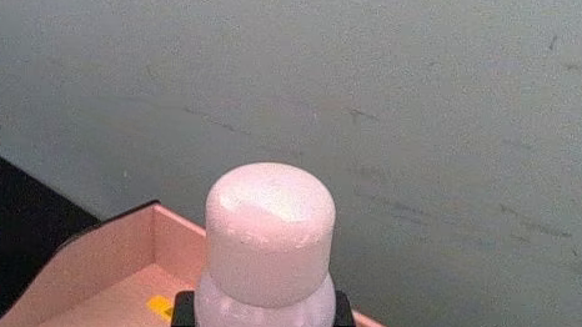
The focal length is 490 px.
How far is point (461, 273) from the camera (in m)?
0.334
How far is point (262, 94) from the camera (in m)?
0.400
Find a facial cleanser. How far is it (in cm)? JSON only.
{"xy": [264, 272], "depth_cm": 11.9}
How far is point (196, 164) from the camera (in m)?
0.479
